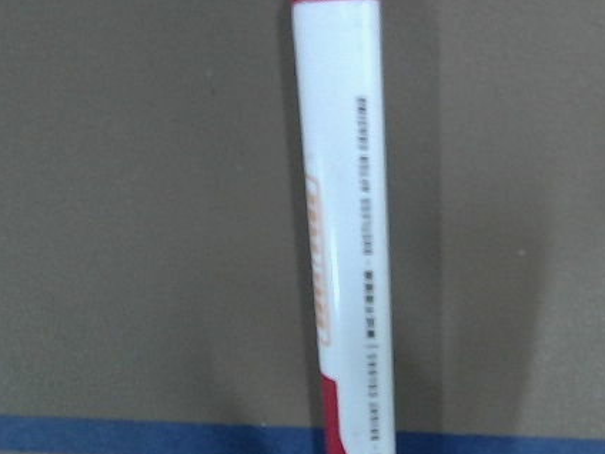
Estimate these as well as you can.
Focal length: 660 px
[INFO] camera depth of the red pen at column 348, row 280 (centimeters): 12.6
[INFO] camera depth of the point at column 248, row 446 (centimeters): 15.6
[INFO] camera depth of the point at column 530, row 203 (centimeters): 13.1
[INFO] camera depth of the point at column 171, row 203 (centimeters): 14.1
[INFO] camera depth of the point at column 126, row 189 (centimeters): 14.2
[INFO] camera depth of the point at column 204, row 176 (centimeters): 13.9
